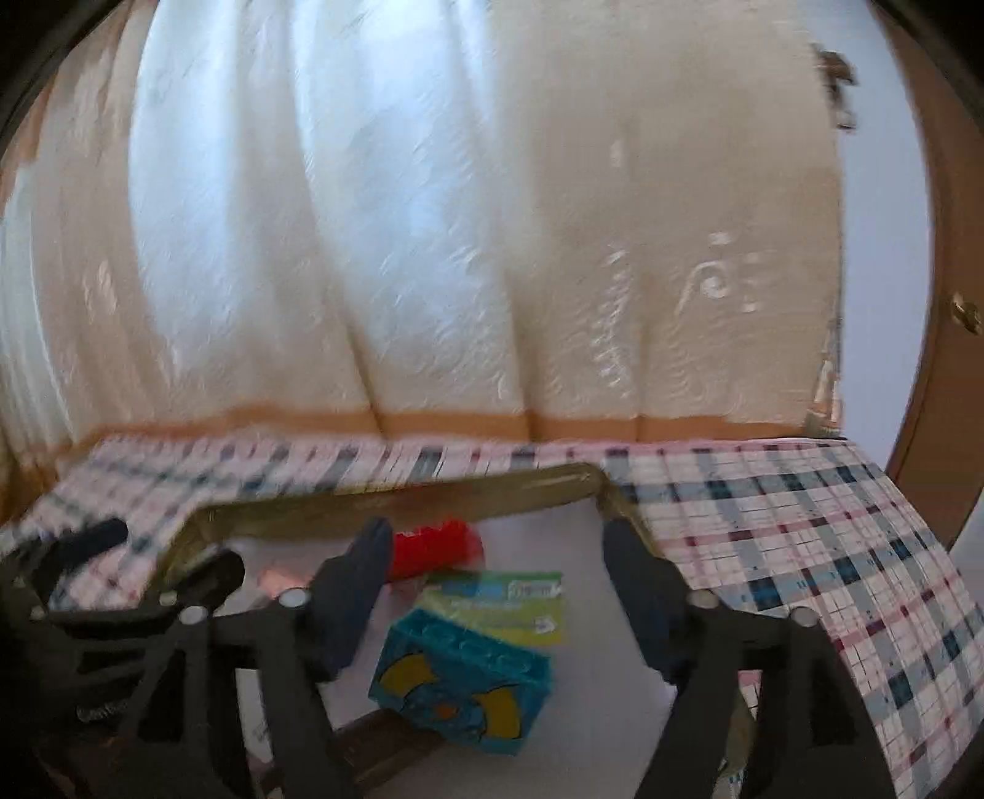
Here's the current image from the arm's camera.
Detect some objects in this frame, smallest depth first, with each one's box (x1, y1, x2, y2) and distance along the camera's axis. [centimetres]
blue toy block: [369, 608, 551, 754]; 11.2 cm
pink object: [258, 566, 307, 597]; 18.3 cm
red plastic object: [387, 519, 483, 581]; 19.4 cm

